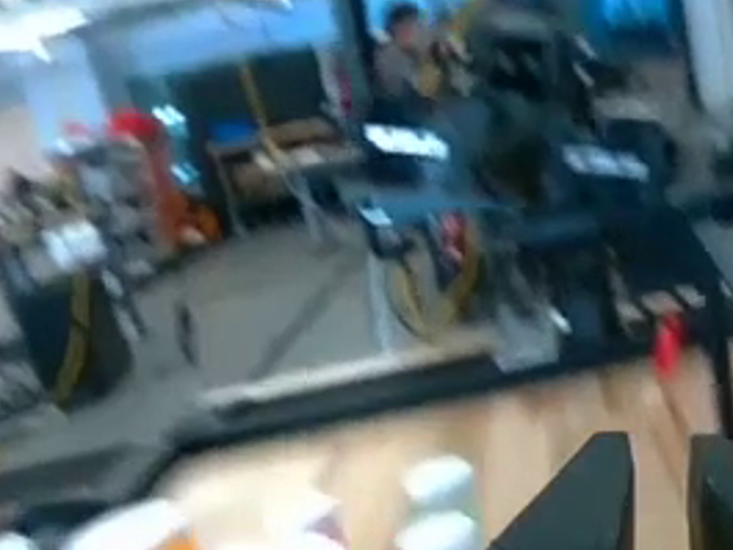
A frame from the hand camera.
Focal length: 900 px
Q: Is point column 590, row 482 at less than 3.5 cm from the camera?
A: no
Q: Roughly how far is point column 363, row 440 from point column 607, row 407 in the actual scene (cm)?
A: 15.1
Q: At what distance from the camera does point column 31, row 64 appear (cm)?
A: 349.4
